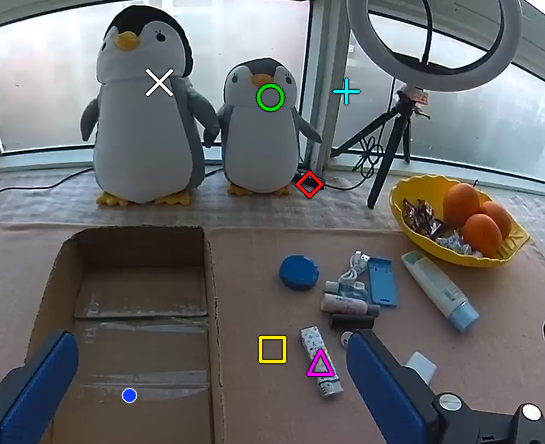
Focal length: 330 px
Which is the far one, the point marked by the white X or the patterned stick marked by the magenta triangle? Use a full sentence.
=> Between the point marked by the white X and the patterned stick marked by the magenta triangle, the object deeper in the scene is the point marked by the white X.
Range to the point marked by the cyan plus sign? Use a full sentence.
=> The distance between the lens and the point marked by the cyan plus sign is 57.1cm.
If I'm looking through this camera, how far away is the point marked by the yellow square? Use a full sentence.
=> Seen from the camera, the point marked by the yellow square lies at a depth of 33.5cm.
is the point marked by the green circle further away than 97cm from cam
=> no
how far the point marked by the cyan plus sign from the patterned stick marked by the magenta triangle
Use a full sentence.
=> The segment joining the point marked by the cyan plus sign and the patterned stick marked by the magenta triangle has a length of 46.1cm.
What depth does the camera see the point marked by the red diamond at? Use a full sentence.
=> Seen from the camera, the point marked by the red diamond lies at a depth of 59.0cm.
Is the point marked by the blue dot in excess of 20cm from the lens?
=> yes
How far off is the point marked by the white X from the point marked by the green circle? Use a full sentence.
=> As the crow flies, the point marked by the green circle to the point marked by the white X is 15.6cm.
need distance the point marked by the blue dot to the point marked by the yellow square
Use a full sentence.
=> The straight-line distance between the point marked by the blue dot and the point marked by the yellow square is 15.4cm.
